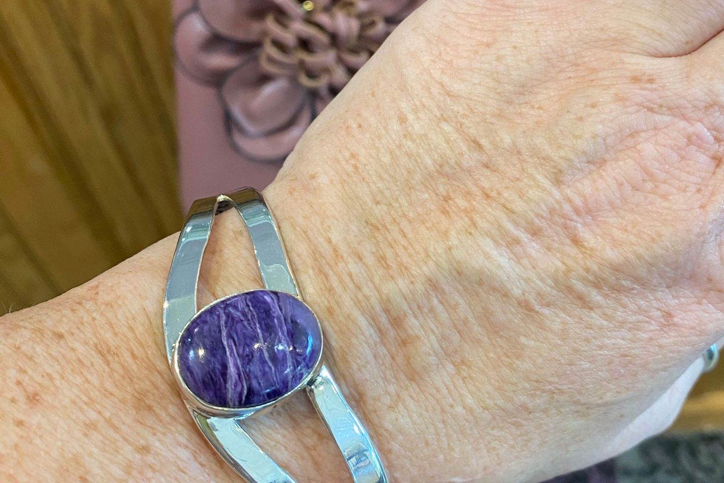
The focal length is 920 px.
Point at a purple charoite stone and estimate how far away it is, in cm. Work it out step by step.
Position in the image: (249, 349)
Opposite edges: (179, 373), (318, 324)
Size in pixels = √((318 - 179)² + (373 - 324)²) = 147 px
Physical size ≈ 2.3 cm
Distance = focal length · physical size / size in pixels = 920 · 2.3 / 147 = 14.4 cm
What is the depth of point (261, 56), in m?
0.21
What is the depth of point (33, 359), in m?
0.15
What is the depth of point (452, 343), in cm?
16.2
